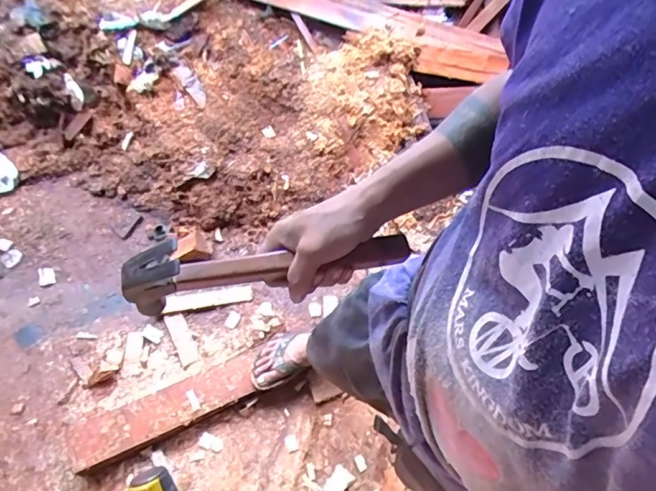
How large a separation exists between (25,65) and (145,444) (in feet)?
4.205

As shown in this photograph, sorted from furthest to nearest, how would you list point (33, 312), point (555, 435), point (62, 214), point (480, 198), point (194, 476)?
point (62, 214) > point (33, 312) > point (194, 476) > point (480, 198) > point (555, 435)

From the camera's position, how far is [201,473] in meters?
1.155

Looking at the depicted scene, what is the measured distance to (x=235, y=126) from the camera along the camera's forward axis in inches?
58.10

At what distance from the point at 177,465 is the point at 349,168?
0.977 m

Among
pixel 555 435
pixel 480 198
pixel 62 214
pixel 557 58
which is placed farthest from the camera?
pixel 62 214

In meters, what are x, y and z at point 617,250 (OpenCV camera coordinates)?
(0.131, 0.002, 0.207)

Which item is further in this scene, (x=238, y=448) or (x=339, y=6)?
(x=339, y=6)

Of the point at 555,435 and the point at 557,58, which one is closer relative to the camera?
the point at 557,58

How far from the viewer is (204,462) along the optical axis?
1.168m

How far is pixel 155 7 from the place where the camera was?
160.4 centimetres

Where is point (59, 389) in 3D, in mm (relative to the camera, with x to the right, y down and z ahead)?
(-733, 393, 1255)

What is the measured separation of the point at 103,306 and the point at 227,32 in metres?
0.994

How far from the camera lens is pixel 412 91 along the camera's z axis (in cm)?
150.3

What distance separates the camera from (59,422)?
1211 millimetres

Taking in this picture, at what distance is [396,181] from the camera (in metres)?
0.435

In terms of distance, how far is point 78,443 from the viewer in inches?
44.40

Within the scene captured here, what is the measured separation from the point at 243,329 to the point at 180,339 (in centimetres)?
18.2

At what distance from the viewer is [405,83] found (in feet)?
4.939

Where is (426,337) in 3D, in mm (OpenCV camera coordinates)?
(78, 73, 365)

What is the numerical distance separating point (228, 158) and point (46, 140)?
686mm

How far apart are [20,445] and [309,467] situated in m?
0.747

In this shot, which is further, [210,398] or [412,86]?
[412,86]
